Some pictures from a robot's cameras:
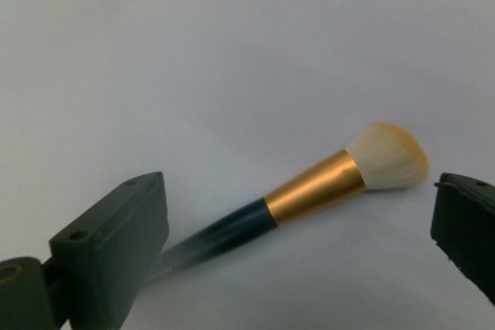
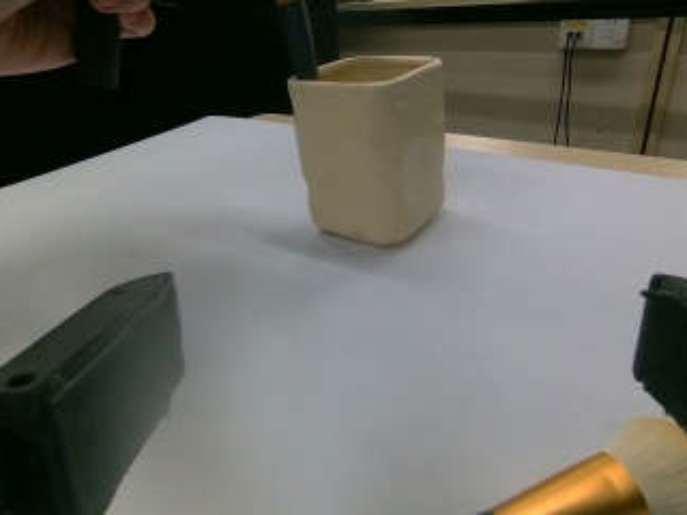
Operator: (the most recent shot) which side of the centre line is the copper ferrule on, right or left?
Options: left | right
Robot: right
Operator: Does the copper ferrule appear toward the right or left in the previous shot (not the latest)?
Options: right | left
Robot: right
